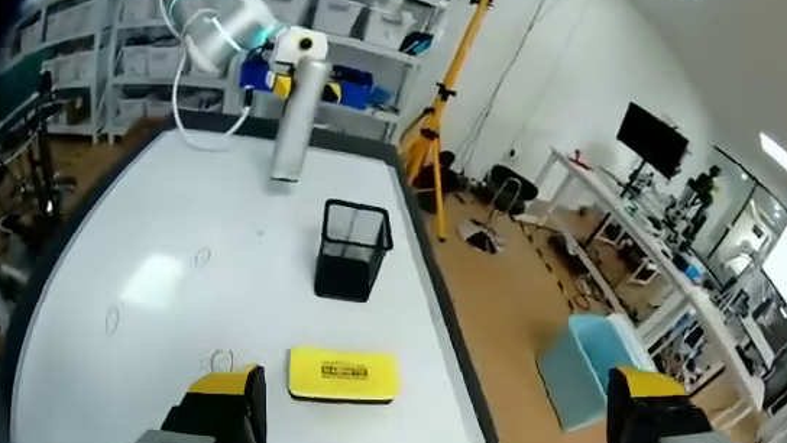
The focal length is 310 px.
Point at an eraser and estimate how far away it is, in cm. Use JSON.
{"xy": [343, 374], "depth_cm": 26.3}
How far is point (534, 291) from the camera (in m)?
1.954
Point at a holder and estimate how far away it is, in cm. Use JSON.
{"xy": [352, 251], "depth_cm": 31.5}
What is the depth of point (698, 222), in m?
2.865
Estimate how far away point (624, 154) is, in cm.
326.0
